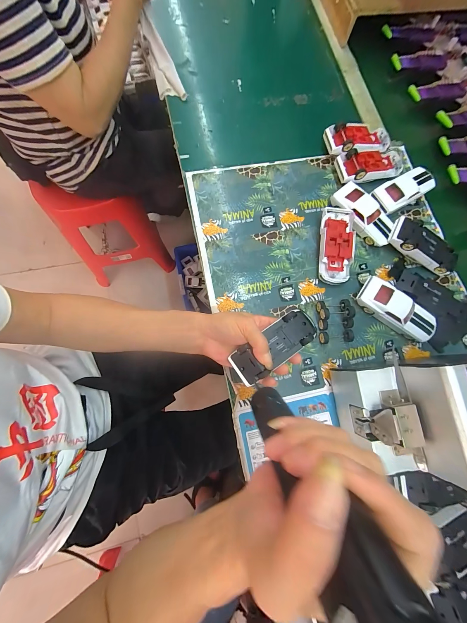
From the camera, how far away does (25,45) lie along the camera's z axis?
356mm

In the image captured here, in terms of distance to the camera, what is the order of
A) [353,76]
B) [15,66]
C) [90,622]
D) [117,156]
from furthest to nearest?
[117,156], [353,76], [15,66], [90,622]

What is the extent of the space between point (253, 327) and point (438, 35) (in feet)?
2.726

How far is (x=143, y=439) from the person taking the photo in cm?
45.6

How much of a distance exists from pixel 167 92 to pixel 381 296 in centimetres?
58.1

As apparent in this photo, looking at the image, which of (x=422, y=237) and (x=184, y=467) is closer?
(x=422, y=237)

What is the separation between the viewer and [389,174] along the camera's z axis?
44.3 centimetres

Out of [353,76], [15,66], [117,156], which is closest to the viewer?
[15,66]

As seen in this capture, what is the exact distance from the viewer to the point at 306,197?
444 millimetres

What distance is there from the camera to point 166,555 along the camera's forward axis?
229 millimetres

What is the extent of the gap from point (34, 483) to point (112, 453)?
0.506 feet

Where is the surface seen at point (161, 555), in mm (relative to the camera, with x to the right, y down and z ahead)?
(-72, 244, 233)

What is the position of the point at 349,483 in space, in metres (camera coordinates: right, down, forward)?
(0.056, 0.084, 0.113)

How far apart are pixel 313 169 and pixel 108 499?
71.1 centimetres

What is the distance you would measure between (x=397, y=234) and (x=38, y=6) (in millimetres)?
661

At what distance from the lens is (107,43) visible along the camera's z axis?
0.468m

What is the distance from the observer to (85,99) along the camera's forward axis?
42.9 centimetres

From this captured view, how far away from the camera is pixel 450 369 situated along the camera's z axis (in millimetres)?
239

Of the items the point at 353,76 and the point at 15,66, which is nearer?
the point at 15,66

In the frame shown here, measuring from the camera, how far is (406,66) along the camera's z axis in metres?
0.530

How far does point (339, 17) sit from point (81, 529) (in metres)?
1.145

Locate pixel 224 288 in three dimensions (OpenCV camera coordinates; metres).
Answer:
(-0.015, -0.038, 0.397)

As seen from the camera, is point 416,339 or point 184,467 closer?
point 416,339
